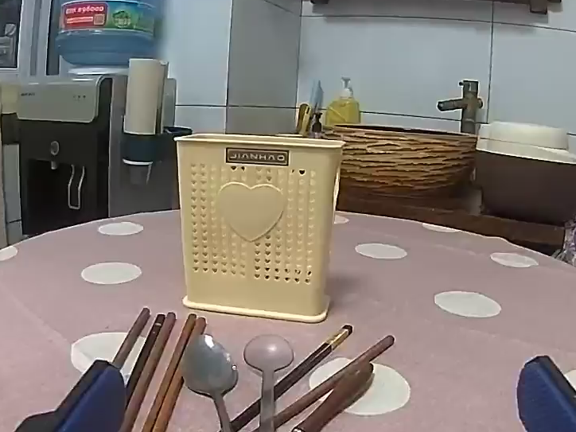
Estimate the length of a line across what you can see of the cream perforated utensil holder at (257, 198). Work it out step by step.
Actual span ≈ 13.1 cm
Edge pixels: (181, 218), (331, 231)
Span in pixels = √((331 − 181)² + (231 − 218)²) = 151 px
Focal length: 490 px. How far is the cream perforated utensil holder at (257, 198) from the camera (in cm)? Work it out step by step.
Depth = focal length × actual span ÷ span in pixels = 490 × 13.1 ÷ 151 = 42.5 cm
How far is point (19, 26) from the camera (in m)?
1.061
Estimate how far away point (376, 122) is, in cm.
143.4
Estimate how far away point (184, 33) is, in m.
1.157
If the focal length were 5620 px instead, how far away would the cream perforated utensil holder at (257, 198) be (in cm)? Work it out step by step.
Depth = focal length × actual span ÷ span in pixels = 5620 × 13.1 ÷ 151 = 487.6 cm
